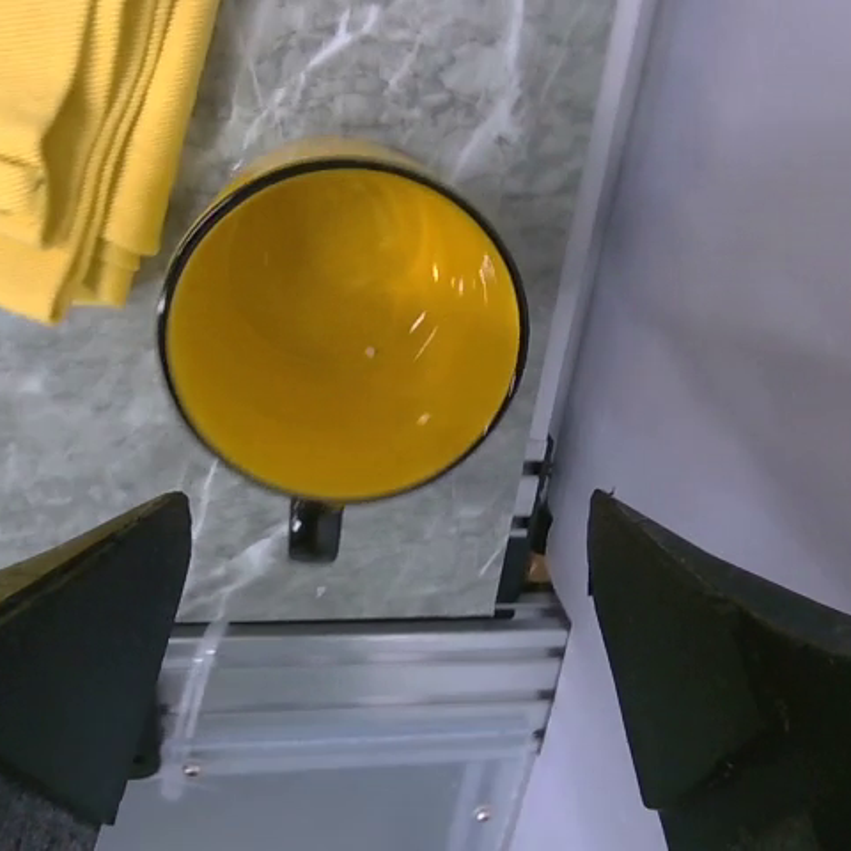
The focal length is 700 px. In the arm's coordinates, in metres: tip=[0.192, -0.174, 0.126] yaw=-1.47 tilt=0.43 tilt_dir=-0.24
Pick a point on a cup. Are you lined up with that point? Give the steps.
Cup: pixel (346, 327)
Going straight down, the gripper lands at: (354, 355)
Gap right in the image ≈ -0.001 m
Gap up in the image ≈ 0.007 m
Image right, in the arm's axes = (cos(yaw), sin(yaw)) = (cos(-1.47), sin(-1.47)) = (0.101, -0.995)
Image up, in the arm's axes = (-sin(yaw), cos(yaw)) = (0.995, 0.101)
Move = gap right × image right + gap up × image up = -0.001 × (0.101, -0.995) + 0.007 × (0.995, 0.101) = (0.007, 0.002) m
New position = tip + move = (0.192, -0.174) + (0.007, 0.002) = (0.199, -0.172) m
Distance to move = √(0.007² + 0.002²) = 0.007 m
Lined up (within 0.02 m)? 0.007 < 0.02, so yes
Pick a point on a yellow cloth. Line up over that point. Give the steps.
Yellow cloth: pixel (62, 240)
Going straight down, the gripper lands at: (354, 355)
Gap right in the image ≈ -0.079 m
Gap up in the image ≈ 0.042 m
Image right, in the arm's axes = (cos(yaw), sin(yaw)) = (cos(-1.47), sin(-1.47)) = (0.101, -0.995)
Image up, in the arm's axes = (-sin(yaw), cos(yaw)) = (0.995, 0.101)
Move = gap right × image right + gap up × image up = -0.079 × (0.101, -0.995) + 0.042 × (0.995, 0.101) = (0.034, 0.083) m
New position = tip + move = (0.192, -0.174) + (0.034, 0.083) = (0.226, -0.091) m
Distance to move = √(0.034² + 0.083²) = 0.090 m
Lined up to begin with (within 0.02 m)? 0.090 ≥ 0.02, so no
